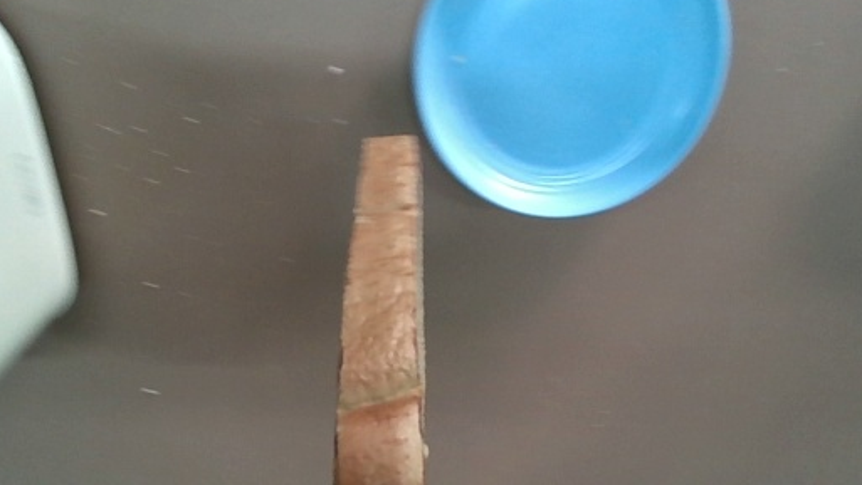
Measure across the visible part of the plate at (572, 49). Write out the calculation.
True size ~ 20.1 cm
Opposite edges: (414, 55), (730, 55)
Apparent size = 730 - 414 = 316 px
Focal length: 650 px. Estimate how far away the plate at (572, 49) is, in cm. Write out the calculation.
Distance = focal length * true size / apparent size = 650 * 20.1 / 316 = 41.3 cm
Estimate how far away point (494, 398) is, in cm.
56.8
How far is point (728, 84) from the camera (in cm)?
44.8
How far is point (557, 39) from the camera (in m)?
0.421
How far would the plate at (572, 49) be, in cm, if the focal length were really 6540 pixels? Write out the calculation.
Distance = focal length * true size / apparent size = 6540 * 20.1 / 316 = 416.0 cm
